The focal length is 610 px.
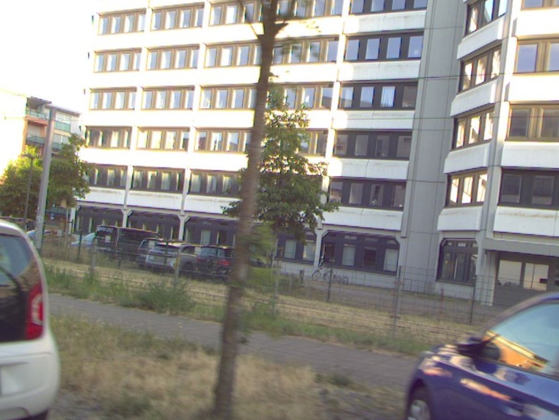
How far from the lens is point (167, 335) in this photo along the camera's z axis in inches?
321

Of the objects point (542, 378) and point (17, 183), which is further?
point (17, 183)

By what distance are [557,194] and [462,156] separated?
5693 millimetres

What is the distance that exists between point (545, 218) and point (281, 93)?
27.6m

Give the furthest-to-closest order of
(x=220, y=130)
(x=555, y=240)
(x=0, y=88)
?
1. (x=0, y=88)
2. (x=220, y=130)
3. (x=555, y=240)

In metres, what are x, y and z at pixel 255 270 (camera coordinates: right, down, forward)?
(-0.17, 0.41, 4.26)

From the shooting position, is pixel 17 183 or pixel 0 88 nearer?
pixel 17 183

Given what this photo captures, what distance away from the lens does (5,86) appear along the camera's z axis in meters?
79.6

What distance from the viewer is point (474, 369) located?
3.63 meters

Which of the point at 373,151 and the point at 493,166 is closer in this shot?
the point at 493,166

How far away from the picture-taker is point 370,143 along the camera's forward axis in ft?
135

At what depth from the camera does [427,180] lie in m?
38.7

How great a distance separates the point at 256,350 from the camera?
706 centimetres

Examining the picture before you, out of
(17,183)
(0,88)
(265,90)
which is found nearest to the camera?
(265,90)

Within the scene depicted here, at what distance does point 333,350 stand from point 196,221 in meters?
39.4

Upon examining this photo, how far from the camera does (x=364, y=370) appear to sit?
739cm

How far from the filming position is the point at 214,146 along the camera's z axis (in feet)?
157

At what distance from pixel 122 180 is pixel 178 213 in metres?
7.13

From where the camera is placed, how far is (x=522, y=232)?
96.3 feet

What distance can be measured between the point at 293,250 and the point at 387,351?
113 feet

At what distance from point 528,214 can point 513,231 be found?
3.45ft

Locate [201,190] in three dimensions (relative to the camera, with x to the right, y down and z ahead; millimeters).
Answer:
(-6032, -1392, 47604)

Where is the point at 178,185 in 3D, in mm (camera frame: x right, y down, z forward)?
(-8058, -1854, 49287)
